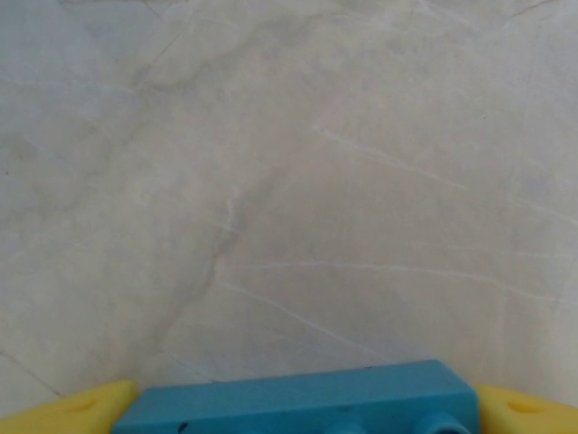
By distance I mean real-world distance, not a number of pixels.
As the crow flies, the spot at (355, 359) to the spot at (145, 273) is 48 mm.
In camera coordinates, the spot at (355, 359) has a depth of 95 mm.
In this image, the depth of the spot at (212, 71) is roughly 97 mm.
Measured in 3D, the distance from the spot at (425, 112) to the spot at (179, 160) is 53 mm.
